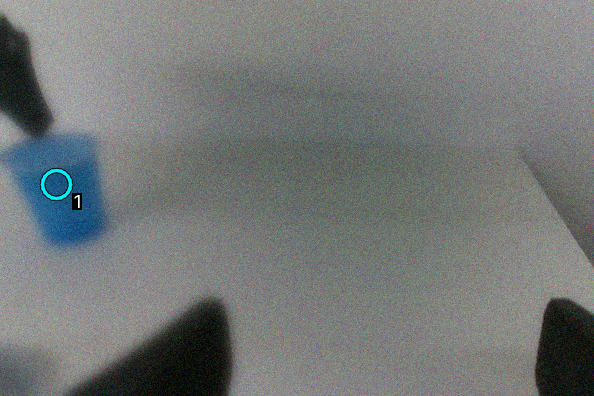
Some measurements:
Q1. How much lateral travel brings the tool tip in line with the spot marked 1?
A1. left 24.2 centimeters

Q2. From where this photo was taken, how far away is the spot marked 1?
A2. roughly 39.8 centimeters

